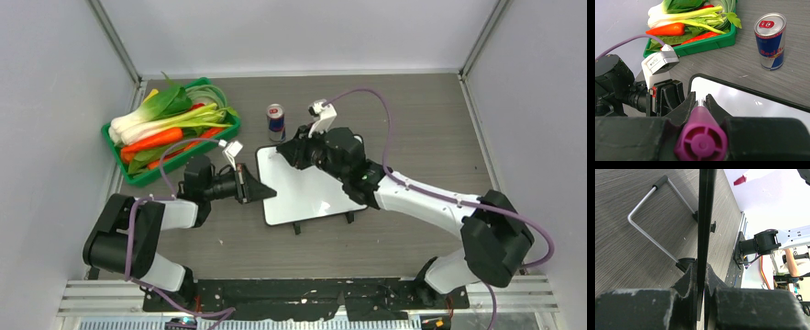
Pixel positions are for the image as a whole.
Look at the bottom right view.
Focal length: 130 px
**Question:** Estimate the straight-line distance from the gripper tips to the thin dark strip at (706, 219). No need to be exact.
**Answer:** around 4 inches

